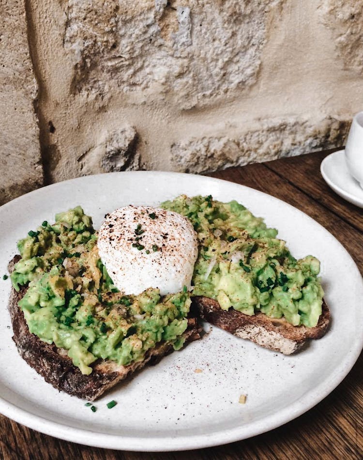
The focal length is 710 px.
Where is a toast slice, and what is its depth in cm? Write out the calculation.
Pixel: (63, 363)
Edge pixels: (15, 343), (200, 337)
Size in pixels = sqrt((200 - 15)**2 + (343 - 337)**2) = 185 px
True size ~ 10.7 cm
Distance from the camera = focal length * true size / size in pixels = 710 * 10.7 / 185 = 41.1 cm
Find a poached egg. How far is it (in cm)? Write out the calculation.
Pixel: (147, 249)
Edge pixels: (99, 233), (193, 265)
Size in pixels = sqrt((193 - 99)**2 + (265 - 233)**2) = 99 px
True size ~ 6.4 cm
Distance from the camera = focal length * true size / size in pixels = 710 * 6.4 / 99 = 45.9 cm
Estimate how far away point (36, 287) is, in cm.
42.4
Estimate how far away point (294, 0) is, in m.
0.59
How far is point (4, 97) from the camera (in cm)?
51.5
